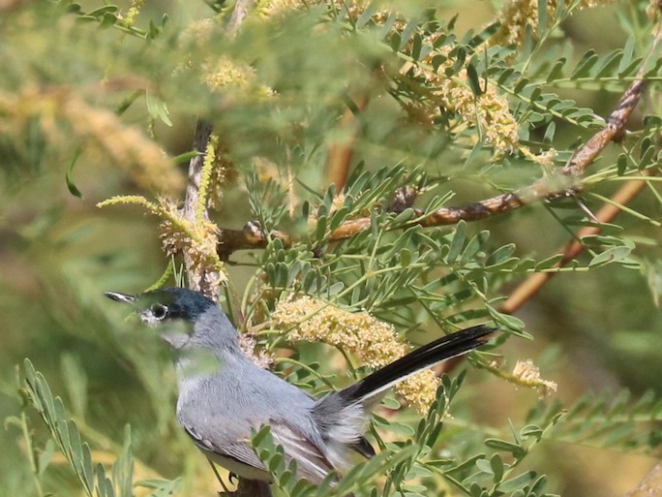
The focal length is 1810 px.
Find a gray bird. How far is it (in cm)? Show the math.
Location: (265, 395)
Edges: (108, 295), (478, 347)
Size in pixels = √((478 - 108)² + (347 - 295)²) = 374 px
True size ≈ 11.4 cm
Distance = focal length × true size / size in pixels = 1810 × 11.4 / 374 = 55.2 cm
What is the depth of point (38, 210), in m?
0.281
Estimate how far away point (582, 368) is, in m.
0.667
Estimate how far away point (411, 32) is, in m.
0.389
